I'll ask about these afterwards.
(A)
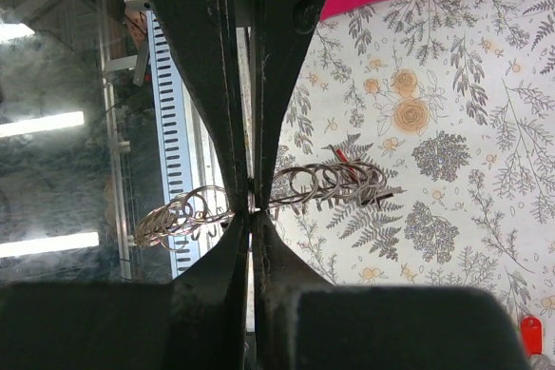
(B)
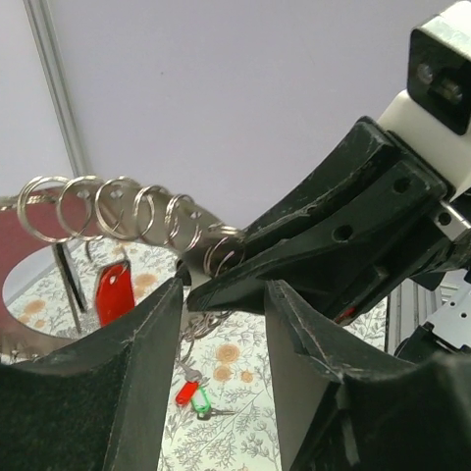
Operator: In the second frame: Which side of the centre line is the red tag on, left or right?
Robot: left
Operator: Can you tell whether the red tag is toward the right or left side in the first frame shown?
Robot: right
